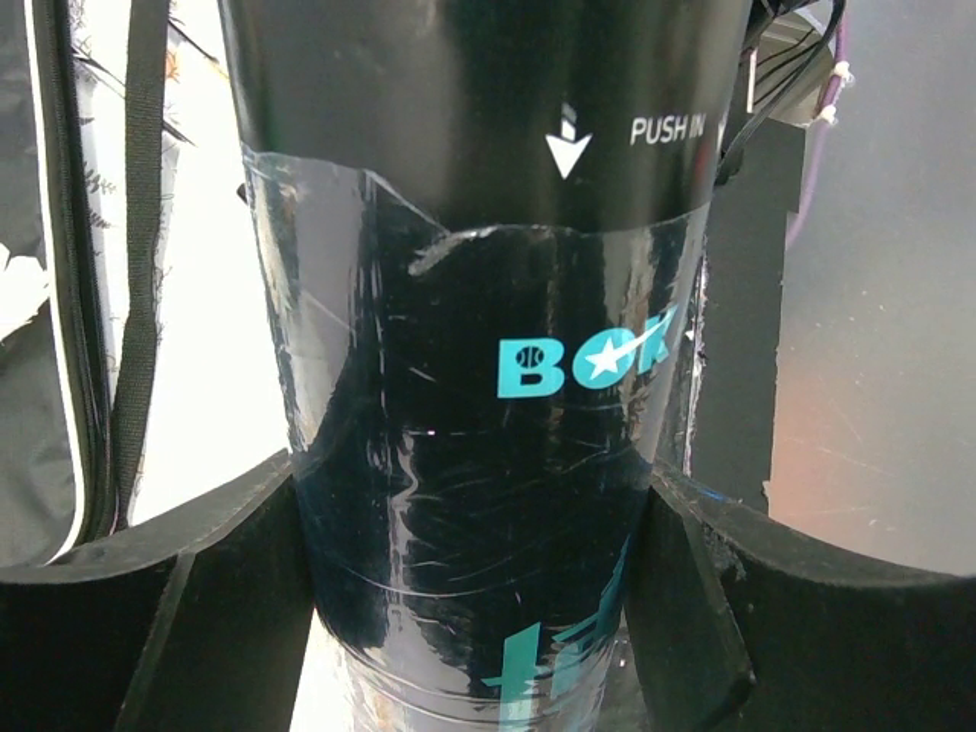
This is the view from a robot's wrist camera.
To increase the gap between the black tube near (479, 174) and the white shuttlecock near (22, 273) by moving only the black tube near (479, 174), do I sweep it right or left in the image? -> Right
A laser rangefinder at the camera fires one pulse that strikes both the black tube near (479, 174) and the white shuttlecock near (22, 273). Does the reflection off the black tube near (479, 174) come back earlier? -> Yes
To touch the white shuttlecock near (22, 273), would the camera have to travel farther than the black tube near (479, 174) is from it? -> Yes
